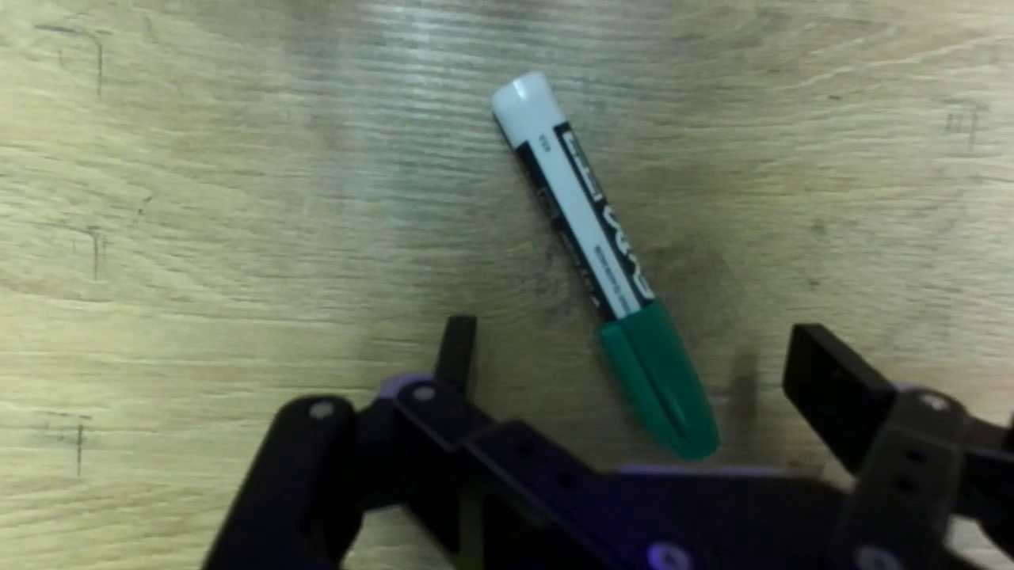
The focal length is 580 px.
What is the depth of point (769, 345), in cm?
19.3
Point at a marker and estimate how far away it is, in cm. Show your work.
Position in the image: (608, 265)
Opposite edges: (513, 79), (697, 459)
Size in the image = √((697 − 513)² + (459 − 79)²) = 422 px
Real size ≈ 12.6 cm
Depth = focal length × real size ÷ size in the image = 580 × 12.6 ÷ 422 = 17.3 cm
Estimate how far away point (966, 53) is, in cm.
18.7
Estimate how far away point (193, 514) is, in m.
0.192
